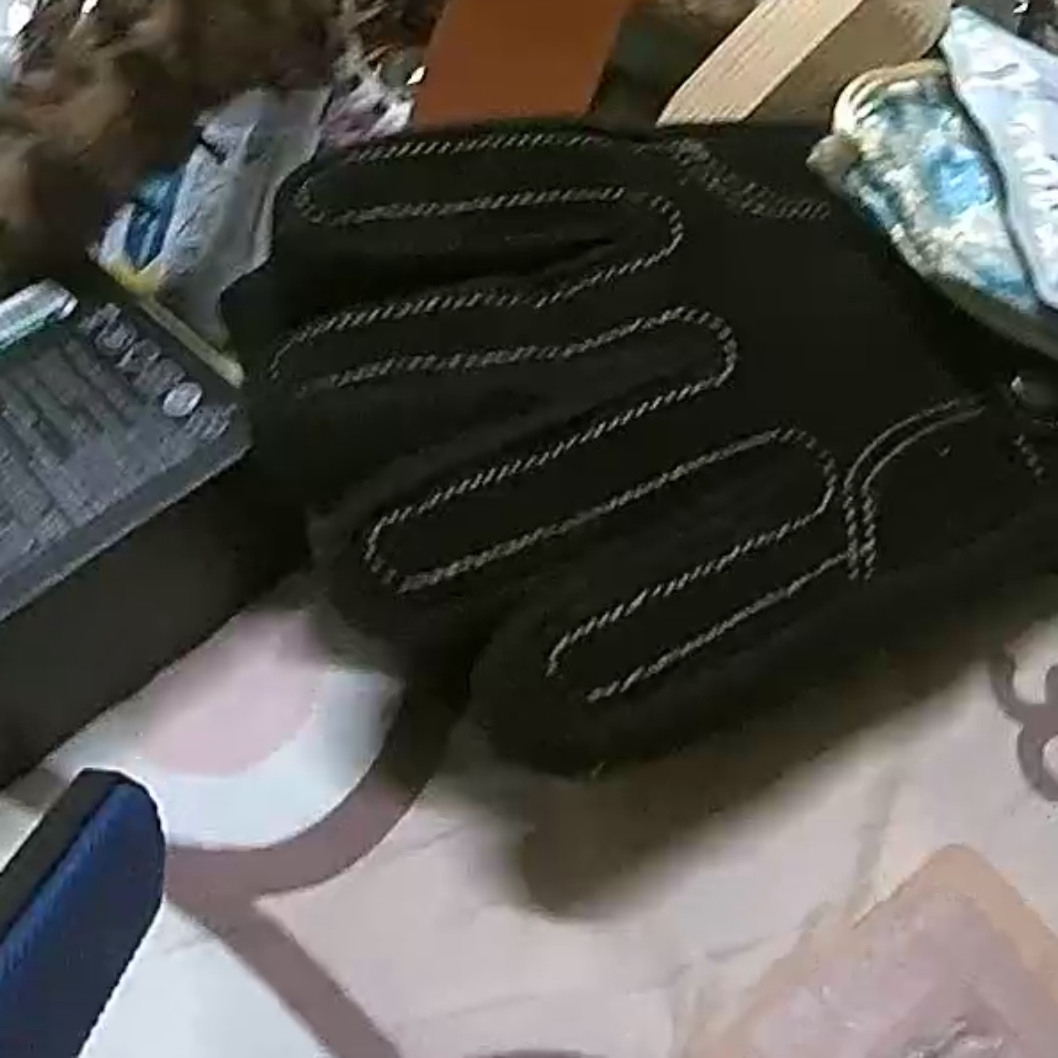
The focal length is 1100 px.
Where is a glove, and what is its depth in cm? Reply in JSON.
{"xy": [604, 410], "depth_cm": 19.3}
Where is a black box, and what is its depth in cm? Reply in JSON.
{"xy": [20, 506], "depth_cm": 18.7}
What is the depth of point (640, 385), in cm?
19.7
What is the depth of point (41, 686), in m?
0.19
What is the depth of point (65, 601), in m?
0.18
